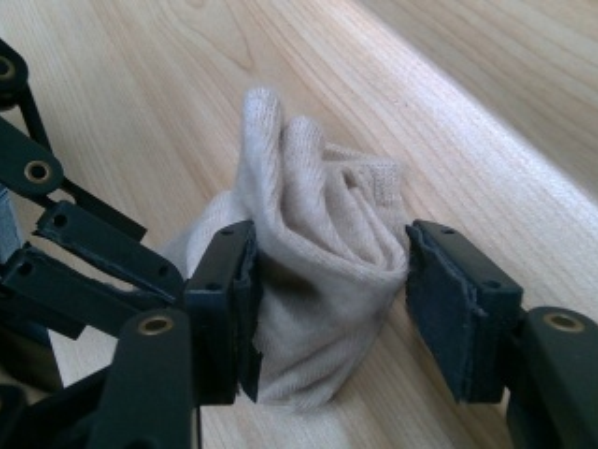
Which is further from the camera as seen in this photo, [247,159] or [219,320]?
[247,159]

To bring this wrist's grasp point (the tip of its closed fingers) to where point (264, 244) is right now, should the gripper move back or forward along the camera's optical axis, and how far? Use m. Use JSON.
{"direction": "back", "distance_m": 0.030}

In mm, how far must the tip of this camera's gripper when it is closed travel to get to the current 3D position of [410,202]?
25

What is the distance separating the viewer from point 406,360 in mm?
105

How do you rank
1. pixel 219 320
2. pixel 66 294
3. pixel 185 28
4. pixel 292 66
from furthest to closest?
pixel 185 28 → pixel 292 66 → pixel 66 294 → pixel 219 320

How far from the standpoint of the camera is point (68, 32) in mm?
208

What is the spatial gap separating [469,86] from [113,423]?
12.0cm

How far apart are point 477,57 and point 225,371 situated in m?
0.11

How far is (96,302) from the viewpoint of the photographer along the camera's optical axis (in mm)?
94

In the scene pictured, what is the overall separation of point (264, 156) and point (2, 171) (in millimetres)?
55

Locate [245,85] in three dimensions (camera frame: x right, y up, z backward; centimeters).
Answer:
(-2.0, 5.2, -15.2)

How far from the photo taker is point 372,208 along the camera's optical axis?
0.308 feet

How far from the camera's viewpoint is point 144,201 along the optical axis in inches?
6.11

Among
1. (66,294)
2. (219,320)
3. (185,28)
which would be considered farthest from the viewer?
(185,28)

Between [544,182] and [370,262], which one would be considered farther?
[544,182]

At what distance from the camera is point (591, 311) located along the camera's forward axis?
9.3cm

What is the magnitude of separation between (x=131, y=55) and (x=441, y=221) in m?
0.15

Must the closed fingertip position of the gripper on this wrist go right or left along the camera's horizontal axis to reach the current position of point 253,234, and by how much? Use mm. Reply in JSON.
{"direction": "left", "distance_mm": 18}

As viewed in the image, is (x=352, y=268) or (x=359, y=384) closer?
(x=352, y=268)

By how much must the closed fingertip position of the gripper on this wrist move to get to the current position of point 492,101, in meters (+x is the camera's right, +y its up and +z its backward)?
(0.046, 0.041, -0.003)

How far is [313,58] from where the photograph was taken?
0.14 meters

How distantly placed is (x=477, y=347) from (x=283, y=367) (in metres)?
0.04

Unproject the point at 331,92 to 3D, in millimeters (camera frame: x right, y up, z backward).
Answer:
(11, 44, -137)

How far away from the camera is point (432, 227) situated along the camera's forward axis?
0.09 meters

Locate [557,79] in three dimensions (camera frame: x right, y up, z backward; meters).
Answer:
(0.071, 0.040, -0.110)

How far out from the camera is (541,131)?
108mm
